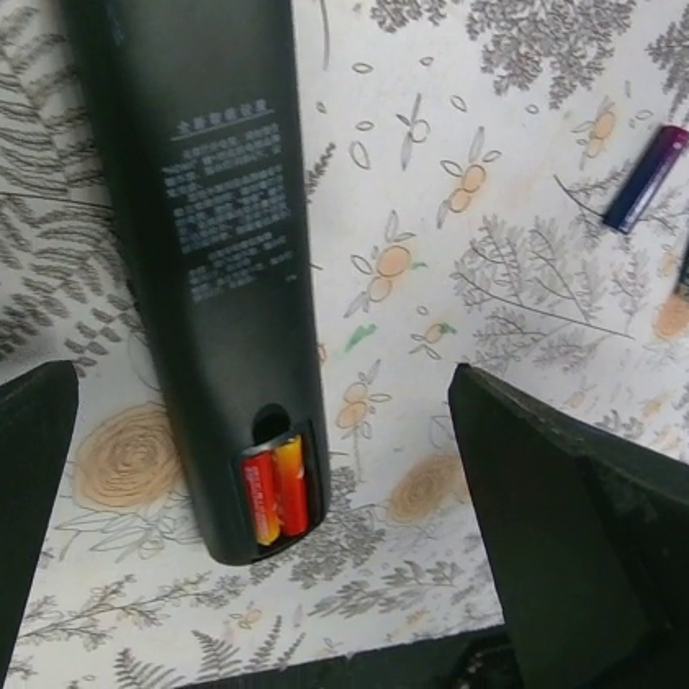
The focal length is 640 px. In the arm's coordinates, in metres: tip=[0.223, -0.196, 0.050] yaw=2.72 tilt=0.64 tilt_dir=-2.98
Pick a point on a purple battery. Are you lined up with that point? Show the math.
Purple battery: at (671, 139)
Spot straight below the gripper: (226, 342)
Gap right in the image ≈ 0.188 m
Gap up in the image ≈ 0.022 m
Image right, in the arm's axes = (cos(yaw), sin(yaw)) = (cos(2.72), sin(2.72)) = (-0.912, 0.409)
Image up, in the arm's axes = (-sin(yaw), cos(yaw)) = (-0.409, -0.912)
Move = gap right × image right + gap up × image up = 0.188 × (-0.912, 0.409) + 0.022 × (-0.409, -0.912) = (-0.180, 0.057) m
Target = tip + move = (0.223, -0.196) + (-0.180, 0.057) = (0.043, -0.139) m
Distance to move = √((-0.180)² + 0.057²) = 0.189 m
Lined up (within 0.02 m)? 0.189 ≥ 0.02, so no
